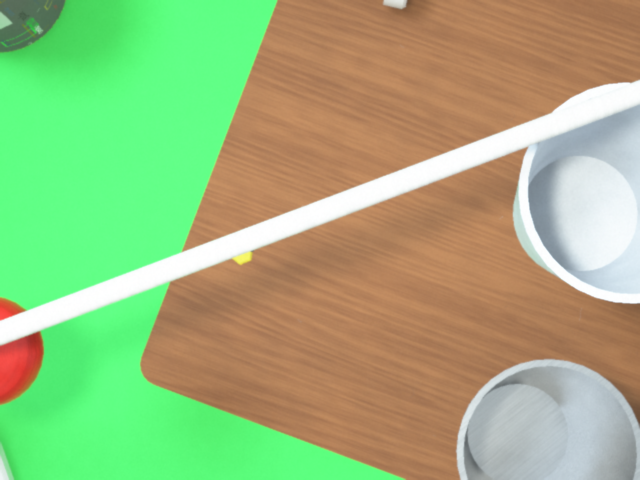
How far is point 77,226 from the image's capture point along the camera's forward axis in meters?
0.60

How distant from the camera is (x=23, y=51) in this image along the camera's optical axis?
0.61 m

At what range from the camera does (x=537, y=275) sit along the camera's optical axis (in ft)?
1.95

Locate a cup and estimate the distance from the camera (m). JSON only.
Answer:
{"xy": [585, 203], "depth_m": 0.486}

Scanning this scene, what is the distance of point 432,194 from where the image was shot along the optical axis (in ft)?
1.97

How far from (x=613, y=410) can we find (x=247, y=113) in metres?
0.24

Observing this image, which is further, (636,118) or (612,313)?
(612,313)

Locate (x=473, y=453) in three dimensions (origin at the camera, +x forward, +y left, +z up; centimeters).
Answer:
(58.5, -8.0, -11.1)

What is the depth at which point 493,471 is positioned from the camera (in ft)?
1.92

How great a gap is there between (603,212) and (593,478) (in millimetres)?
138

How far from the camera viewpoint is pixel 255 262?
0.60m

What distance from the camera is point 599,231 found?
1.590 ft

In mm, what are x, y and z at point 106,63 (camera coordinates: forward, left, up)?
(605, 115, 95)

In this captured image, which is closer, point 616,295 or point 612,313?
point 616,295

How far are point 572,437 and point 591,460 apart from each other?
0.03m

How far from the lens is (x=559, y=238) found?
484 millimetres

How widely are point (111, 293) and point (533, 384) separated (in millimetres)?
278
